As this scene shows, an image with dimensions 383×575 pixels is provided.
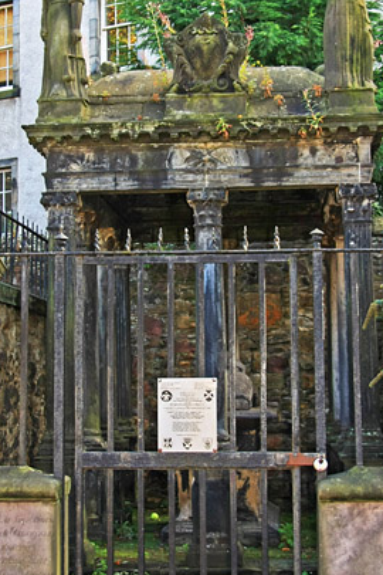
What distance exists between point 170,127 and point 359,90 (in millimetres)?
1811

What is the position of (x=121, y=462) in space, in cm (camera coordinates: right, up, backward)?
(-39, -98, -497)

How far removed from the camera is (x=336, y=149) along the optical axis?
823 centimetres

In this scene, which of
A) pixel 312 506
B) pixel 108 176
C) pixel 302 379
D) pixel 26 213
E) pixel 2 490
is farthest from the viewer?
pixel 26 213

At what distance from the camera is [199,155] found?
8268mm

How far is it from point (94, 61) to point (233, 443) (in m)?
14.6

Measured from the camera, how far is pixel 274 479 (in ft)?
36.3

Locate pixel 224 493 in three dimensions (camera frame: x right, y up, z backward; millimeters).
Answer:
(296, -1823, -7889)

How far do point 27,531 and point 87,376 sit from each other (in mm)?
4135

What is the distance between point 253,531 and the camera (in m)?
8.09

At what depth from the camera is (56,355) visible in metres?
5.10

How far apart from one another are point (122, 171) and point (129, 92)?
913mm

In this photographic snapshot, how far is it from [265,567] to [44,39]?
5817 millimetres

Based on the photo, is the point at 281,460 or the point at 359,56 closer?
the point at 281,460

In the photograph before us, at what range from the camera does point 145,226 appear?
36.2 feet

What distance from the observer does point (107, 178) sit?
330 inches

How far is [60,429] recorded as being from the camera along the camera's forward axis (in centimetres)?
496

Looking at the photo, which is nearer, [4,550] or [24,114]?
[4,550]

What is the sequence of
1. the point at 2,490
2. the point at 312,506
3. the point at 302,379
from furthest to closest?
the point at 302,379 → the point at 312,506 → the point at 2,490

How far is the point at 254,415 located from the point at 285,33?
5.84m

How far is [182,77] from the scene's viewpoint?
8.38 meters

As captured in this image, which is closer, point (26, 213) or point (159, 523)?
point (159, 523)

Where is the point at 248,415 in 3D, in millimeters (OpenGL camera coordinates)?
(558, -1237, -8601)
